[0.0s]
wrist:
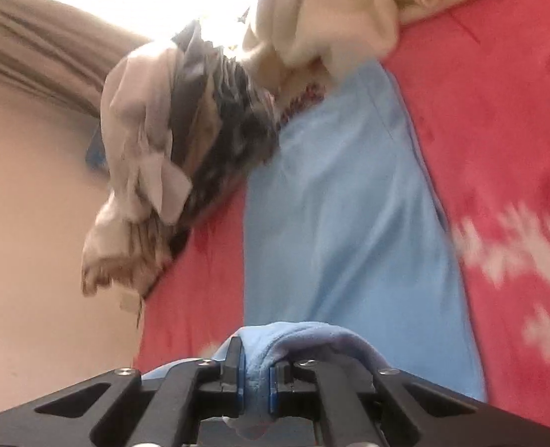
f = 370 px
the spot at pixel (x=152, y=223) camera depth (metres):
0.647
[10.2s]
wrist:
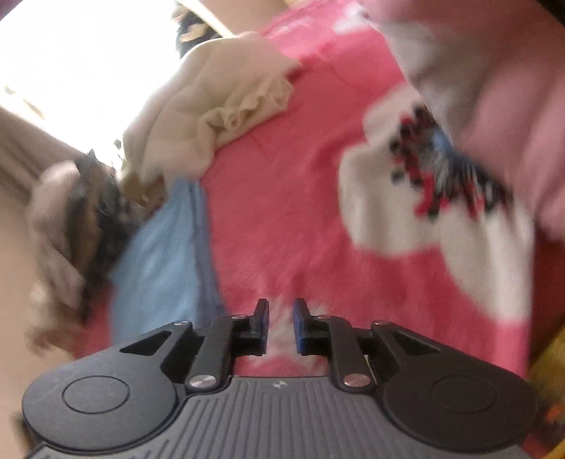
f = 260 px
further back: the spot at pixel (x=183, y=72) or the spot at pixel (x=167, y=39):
spot at pixel (x=167, y=39)
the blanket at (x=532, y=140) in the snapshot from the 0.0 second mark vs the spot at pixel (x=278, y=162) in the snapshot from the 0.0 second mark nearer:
blanket at (x=532, y=140) in the snapshot from the 0.0 second mark
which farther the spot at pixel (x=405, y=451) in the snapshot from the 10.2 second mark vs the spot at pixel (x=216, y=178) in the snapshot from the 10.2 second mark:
spot at pixel (x=216, y=178) in the snapshot from the 10.2 second mark
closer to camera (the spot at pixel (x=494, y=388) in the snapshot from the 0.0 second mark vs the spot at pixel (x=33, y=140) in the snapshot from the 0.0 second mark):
spot at pixel (x=494, y=388) in the snapshot from the 0.0 second mark
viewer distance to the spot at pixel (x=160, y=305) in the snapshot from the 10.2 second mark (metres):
0.244
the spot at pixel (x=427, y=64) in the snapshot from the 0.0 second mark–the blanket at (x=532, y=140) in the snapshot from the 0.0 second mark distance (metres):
0.146
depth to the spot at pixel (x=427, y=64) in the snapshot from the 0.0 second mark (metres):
0.302
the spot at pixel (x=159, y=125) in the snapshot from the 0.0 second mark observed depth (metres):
0.490
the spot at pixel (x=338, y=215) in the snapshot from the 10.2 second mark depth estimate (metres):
0.171
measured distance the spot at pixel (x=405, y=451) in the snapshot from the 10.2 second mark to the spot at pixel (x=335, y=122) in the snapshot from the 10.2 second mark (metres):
0.237
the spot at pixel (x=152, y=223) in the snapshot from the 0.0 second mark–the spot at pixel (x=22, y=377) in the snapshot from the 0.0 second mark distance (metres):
0.986
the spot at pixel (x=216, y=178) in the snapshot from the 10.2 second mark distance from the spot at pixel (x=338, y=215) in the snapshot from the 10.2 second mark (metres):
0.193
